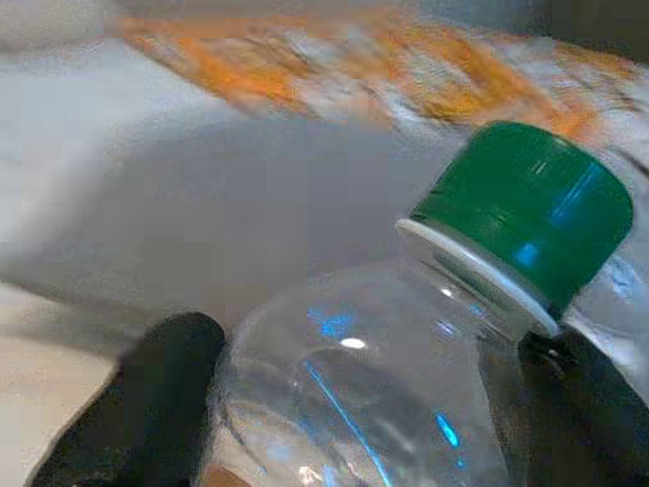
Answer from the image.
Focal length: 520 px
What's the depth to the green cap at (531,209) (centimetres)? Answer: 7.4 cm.
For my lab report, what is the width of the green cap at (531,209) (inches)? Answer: 1.1 in.
